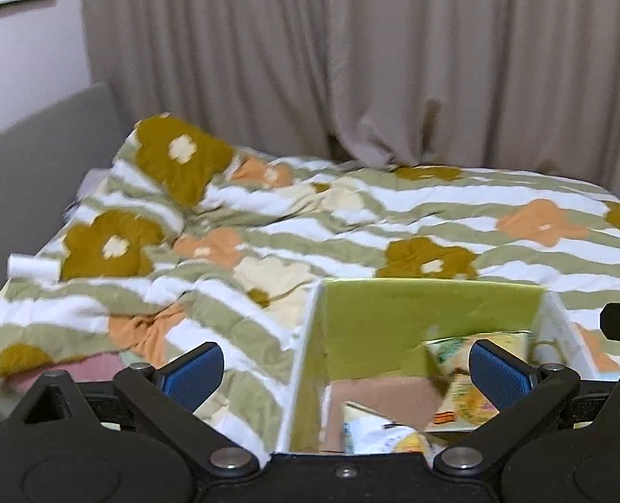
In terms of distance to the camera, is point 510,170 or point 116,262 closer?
point 116,262

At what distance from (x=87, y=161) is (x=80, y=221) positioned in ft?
1.224

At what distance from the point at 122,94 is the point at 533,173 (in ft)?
5.434

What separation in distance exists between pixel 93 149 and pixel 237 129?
0.568m

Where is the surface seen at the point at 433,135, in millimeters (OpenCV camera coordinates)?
(435, -416, 1306)

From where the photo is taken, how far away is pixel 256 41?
1245mm

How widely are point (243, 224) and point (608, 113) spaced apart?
4.727 feet

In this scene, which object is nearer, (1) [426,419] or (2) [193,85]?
(1) [426,419]

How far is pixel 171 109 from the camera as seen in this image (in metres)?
1.407

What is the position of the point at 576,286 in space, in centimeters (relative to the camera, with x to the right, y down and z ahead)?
(64.4, 8.6, 79.2)

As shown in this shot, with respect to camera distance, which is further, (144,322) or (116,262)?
(116,262)

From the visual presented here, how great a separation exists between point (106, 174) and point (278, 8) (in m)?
0.799

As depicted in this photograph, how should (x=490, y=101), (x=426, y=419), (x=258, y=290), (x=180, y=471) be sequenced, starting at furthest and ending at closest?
(x=490, y=101)
(x=258, y=290)
(x=426, y=419)
(x=180, y=471)

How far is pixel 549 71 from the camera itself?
1.128m

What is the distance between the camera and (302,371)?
12.13 inches

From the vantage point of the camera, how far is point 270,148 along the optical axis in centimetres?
150.8

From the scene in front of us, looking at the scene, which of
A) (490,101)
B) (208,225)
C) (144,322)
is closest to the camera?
(144,322)

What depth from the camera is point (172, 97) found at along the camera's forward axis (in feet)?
4.520

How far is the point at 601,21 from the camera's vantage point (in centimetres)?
94.8

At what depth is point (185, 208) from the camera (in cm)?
109.8

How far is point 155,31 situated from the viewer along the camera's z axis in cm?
121.7

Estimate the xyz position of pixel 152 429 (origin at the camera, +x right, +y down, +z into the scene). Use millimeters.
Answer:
(-35, 38, 74)

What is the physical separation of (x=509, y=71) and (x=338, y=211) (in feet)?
2.818
